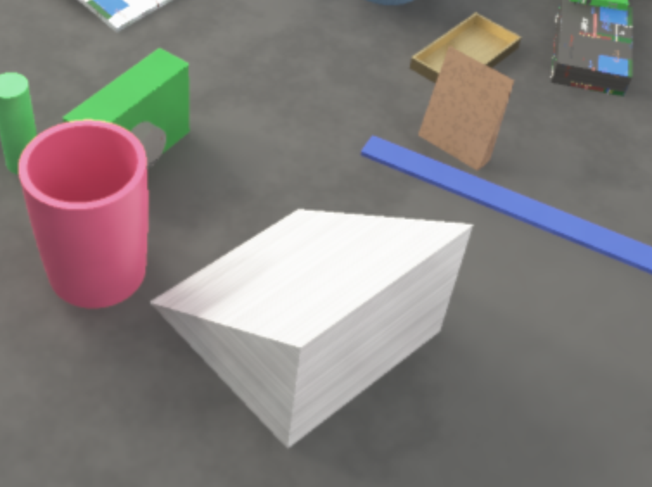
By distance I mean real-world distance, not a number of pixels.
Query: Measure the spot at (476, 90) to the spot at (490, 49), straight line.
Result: 5 inches.
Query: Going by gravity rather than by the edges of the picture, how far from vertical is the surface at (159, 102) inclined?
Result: 0°.
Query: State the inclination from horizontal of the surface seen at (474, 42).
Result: 0°.
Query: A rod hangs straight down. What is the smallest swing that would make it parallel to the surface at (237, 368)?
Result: 0°.
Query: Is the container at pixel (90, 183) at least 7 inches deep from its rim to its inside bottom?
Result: No.
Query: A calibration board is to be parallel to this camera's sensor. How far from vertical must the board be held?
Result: 49°.
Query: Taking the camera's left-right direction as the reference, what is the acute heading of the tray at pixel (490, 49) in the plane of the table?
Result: 48°.
